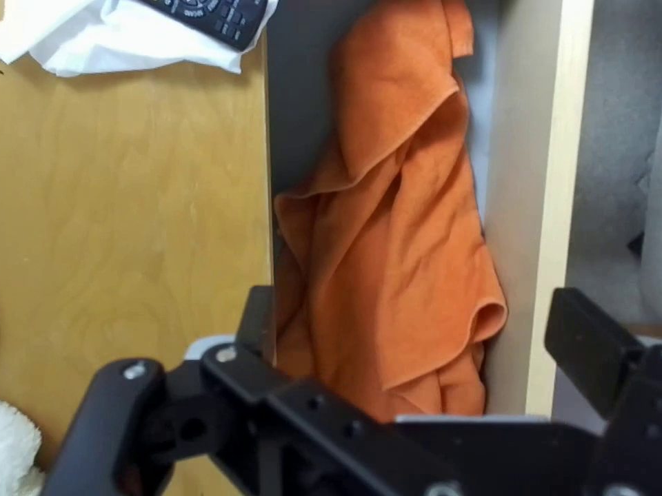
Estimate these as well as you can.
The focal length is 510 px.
<question>Which has the larger distance to the camera, the orange towel at 413,275 or the point at 485,465?</question>
<answer>orange towel at 413,275</answer>
<question>Report the depth value at the open drawer at 522,179. Report lengths in mm. Digits only.</question>
<answer>533</answer>
<question>Next, the distance between the point at 160,194 and the open drawer at 522,179. Report lengths in mm. Digits only.</question>
<answer>360</answer>
<question>What's farther from the viewpoint: the point at 176,163 or the point at 618,191?</question>
<answer>point at 618,191</answer>
